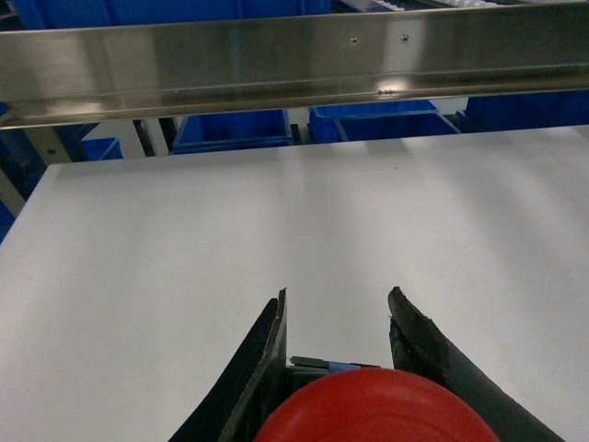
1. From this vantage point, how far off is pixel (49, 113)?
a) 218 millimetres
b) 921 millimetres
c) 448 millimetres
c
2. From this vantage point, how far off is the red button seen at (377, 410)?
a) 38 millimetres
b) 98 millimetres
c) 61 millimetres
c
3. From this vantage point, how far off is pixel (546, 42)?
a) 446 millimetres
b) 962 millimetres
a
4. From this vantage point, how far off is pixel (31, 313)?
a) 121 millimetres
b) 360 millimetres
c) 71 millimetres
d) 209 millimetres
b
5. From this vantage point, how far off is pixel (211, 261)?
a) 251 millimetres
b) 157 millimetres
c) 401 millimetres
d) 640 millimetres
c
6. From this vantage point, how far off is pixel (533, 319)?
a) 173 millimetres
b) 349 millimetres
b
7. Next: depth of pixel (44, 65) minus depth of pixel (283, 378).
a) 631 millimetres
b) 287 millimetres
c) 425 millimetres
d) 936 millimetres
b
